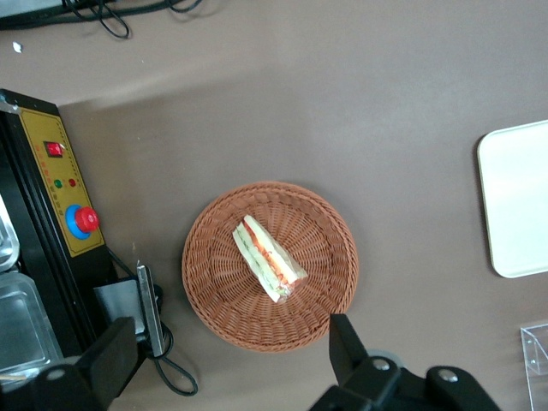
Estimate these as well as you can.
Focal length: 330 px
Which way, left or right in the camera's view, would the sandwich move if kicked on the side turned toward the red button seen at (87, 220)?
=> right
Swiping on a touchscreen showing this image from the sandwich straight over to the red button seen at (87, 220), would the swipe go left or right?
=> left
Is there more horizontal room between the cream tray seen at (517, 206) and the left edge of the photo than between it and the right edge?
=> yes
